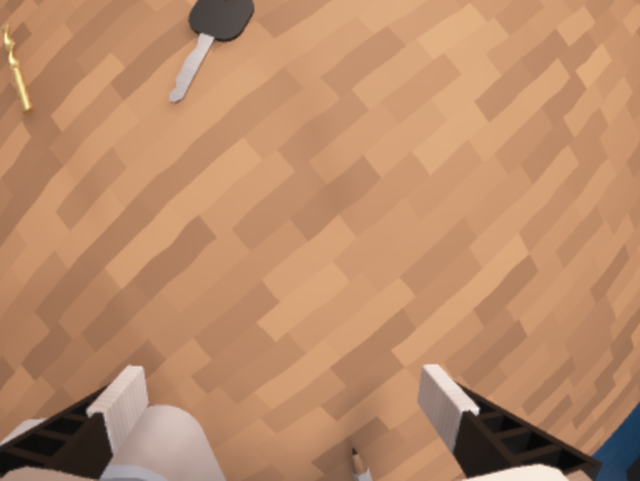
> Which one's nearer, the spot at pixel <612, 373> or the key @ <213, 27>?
the key @ <213, 27>
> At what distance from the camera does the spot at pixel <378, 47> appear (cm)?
approx. 14.3cm
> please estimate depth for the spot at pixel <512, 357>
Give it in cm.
approx. 16.6cm
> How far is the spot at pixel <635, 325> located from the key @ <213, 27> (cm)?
approx. 29.3cm
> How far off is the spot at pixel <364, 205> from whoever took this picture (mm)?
approx. 150mm
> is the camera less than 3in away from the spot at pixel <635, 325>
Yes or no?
no
